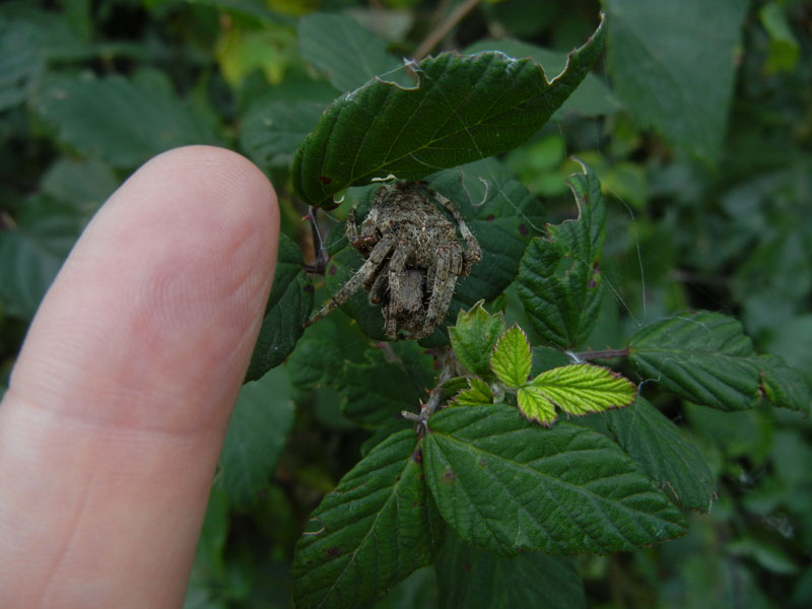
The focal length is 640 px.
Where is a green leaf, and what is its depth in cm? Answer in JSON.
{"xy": [432, 119], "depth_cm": 5.5}
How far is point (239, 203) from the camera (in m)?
0.06
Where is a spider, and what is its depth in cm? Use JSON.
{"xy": [408, 259], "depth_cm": 7.4}
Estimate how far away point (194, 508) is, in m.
0.06
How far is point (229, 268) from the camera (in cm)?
5.9
